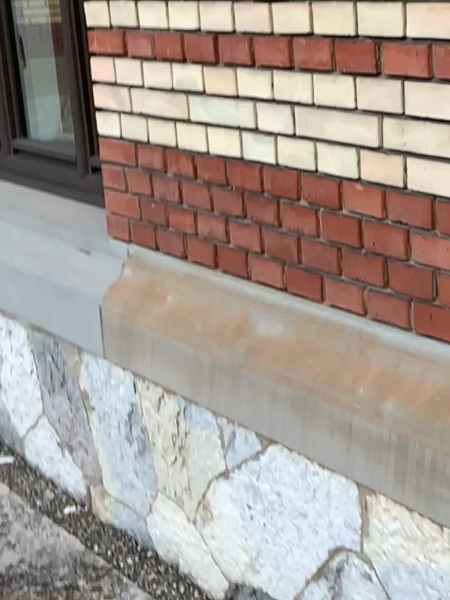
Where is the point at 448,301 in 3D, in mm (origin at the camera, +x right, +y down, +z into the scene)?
(414, 4, 1931)

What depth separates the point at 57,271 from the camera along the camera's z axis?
3157 millimetres

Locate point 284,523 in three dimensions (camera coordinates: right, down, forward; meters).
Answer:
(0.14, 0.50, 2.41)

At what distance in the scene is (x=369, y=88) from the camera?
6.40 ft

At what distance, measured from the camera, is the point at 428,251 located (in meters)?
1.94

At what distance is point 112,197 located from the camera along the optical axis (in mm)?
2923

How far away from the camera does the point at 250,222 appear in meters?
2.39

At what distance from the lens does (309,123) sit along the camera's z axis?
6.97ft

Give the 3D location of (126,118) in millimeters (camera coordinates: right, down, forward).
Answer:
(-257, -475, 2743)

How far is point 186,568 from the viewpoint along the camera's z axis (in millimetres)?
2816

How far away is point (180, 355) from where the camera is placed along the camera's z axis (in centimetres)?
258

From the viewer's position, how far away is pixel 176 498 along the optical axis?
2.75 meters
